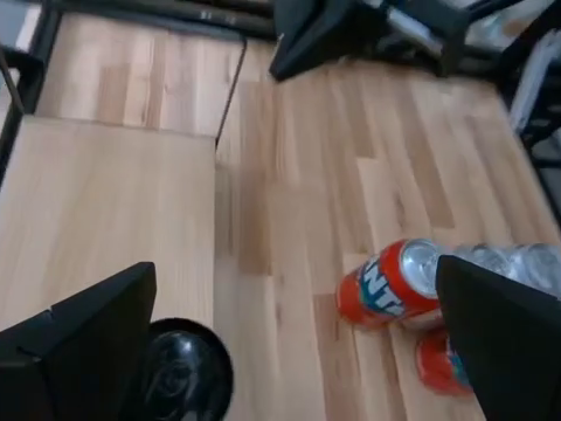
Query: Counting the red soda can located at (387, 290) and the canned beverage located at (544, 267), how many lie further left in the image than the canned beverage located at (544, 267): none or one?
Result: one
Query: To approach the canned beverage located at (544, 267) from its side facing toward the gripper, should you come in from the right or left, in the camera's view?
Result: left
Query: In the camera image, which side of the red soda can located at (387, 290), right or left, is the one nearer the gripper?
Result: left
